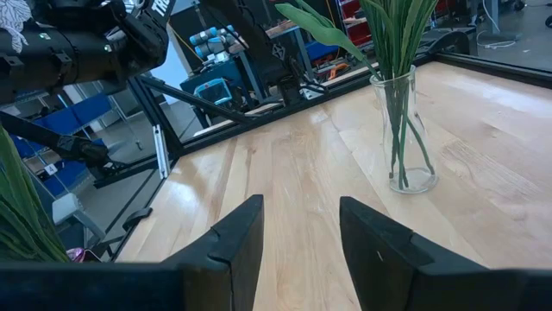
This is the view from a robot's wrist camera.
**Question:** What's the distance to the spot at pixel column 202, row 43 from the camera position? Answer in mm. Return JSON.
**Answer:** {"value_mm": 2748}

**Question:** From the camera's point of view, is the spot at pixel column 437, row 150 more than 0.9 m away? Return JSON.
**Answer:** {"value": false}

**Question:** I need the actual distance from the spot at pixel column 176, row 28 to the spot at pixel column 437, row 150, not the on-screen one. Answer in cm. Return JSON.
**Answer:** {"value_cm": 500.8}

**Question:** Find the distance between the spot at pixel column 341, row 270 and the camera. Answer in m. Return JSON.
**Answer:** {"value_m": 0.279}

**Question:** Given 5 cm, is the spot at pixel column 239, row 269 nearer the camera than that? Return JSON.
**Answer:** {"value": false}

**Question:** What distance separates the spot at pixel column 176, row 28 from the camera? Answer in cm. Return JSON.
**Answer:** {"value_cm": 453.1}

